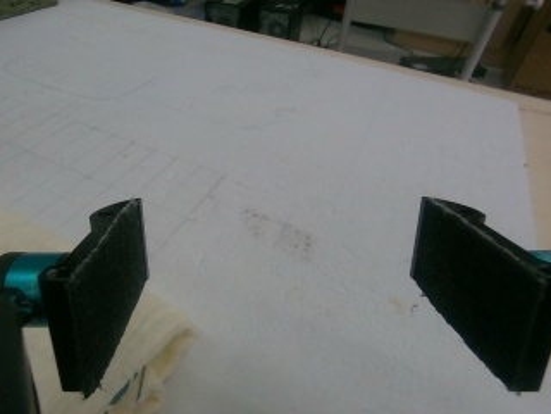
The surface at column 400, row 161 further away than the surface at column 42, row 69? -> no
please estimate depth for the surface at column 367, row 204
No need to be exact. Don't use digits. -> twenty-five centimetres
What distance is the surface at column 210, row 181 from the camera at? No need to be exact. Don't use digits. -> twenty-five centimetres
